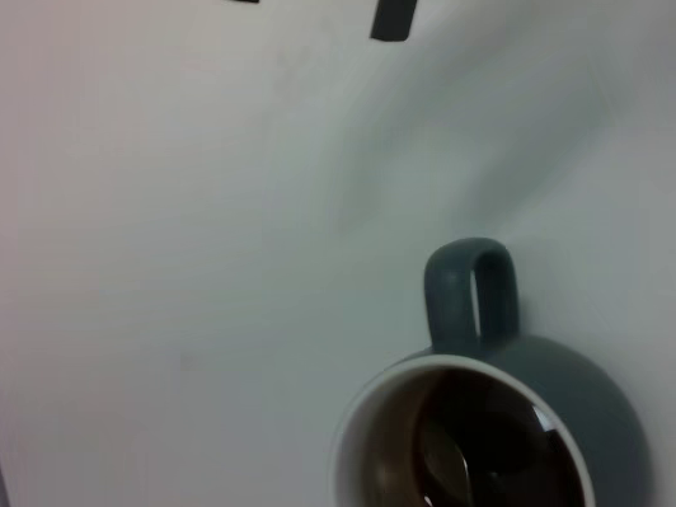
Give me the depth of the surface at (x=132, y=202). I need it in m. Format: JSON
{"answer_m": 0.393}
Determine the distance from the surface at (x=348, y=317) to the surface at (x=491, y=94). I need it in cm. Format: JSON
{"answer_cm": 10.8}
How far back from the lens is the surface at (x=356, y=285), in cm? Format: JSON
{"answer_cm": 33.1}
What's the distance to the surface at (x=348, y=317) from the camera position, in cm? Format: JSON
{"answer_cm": 33.1}
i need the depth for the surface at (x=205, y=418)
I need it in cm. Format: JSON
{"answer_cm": 36.3}
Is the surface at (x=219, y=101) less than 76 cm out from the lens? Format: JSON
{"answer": true}
